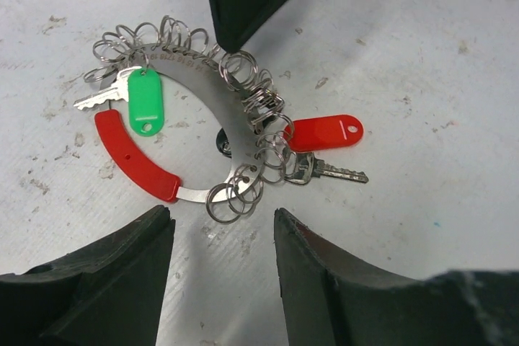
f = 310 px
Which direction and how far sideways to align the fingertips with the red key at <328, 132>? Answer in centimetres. 6.4 cm right
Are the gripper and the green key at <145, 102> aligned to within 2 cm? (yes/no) No
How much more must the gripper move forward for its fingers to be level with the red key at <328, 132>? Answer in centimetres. 6.1 cm
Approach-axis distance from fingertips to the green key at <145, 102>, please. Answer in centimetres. 8.7 cm
